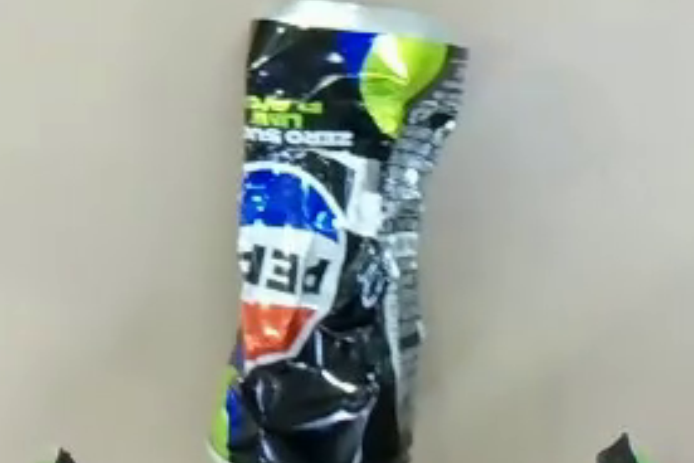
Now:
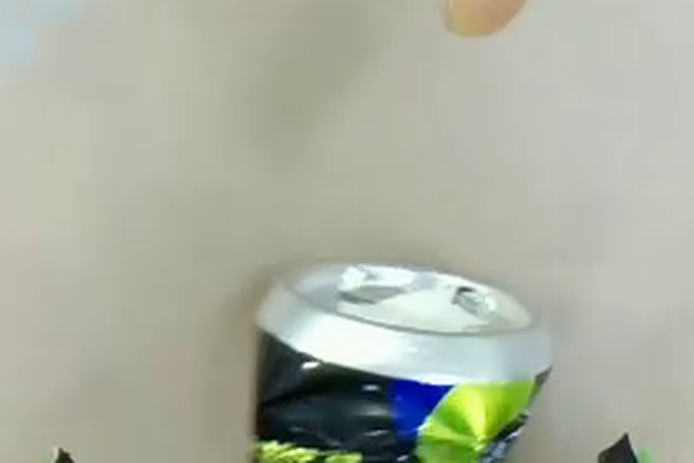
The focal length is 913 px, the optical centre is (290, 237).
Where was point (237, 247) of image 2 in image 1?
[240, 7]
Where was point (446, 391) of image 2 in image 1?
[378, 36]
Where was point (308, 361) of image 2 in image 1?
[283, 27]
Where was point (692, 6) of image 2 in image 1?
out of view
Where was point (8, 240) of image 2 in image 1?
[68, 12]
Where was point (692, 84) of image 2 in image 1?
out of view
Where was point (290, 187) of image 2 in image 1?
out of view
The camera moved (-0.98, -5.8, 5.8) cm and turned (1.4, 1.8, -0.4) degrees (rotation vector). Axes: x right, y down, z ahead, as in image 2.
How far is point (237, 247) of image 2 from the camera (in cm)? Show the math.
Match in image 1: (240, 7)
Lens distortion: small
With the camera's turn undone = (240, 7) rotated by (-1.4, -1.8, 0.4) degrees = (213, 30)
Shift in y = 30 − 247 = -217 px
Pixels from centre = 30 − 237 = -207 px
Depth = (focal length × move down − pixels from centre × move ahead) / shift = (913 × (-5.8) − (-207) × 5.8) / (-217) = (-5295.4 − (-1200.6)) / (-217) = -4094.8 / (-217) = 18.9 cm
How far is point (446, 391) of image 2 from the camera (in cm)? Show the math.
Match in image 1: (378, 36)
Lens distortion: small
With the camera's turn undone = (378, 36) rotated by (-1.4, -1.8, 0.4) degrees = (350, 60)
Shift in y = 60 − 391 = -331 px
Pixels from centre = 60 − 237 = -177 px
Depth = (focal length × move down − pixels from centre × move ahead) / shift = (913 × (-5.8) − (-177) × 5.8) / (-331) = (-5295.4 − (-1026.6)) / (-331) = -4268.8 / (-331) = 12.9 cm
